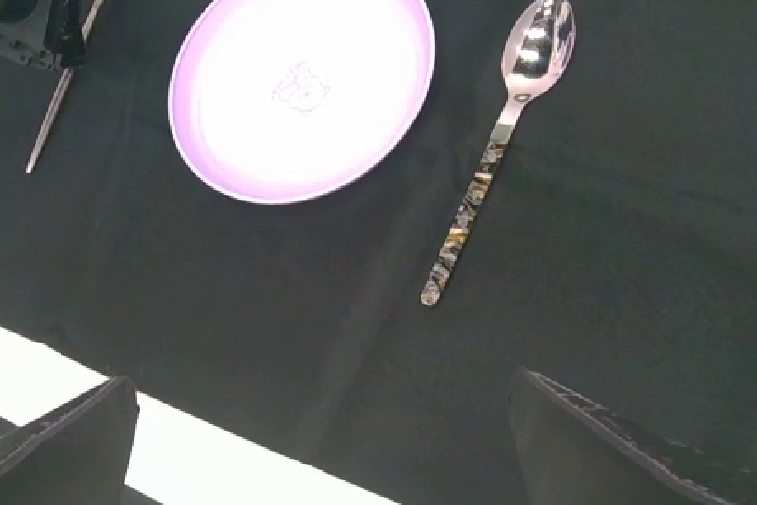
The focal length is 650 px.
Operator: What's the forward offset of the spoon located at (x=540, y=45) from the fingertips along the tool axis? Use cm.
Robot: That'd be 30.8 centimeters.
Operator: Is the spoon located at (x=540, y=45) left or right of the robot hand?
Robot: Right, no doubt.
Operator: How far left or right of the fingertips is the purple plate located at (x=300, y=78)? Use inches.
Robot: For the purple plate located at (x=300, y=78): 0.7 inches to the left.
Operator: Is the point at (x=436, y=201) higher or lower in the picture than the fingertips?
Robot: In the picture, the point at (x=436, y=201) appears higher than the fingertips.
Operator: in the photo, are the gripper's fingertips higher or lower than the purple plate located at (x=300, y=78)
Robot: The gripper's fingertips are lower in the photo.
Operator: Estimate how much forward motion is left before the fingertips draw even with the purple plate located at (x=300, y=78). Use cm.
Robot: The purple plate located at (x=300, y=78): 35.3 centimeters.
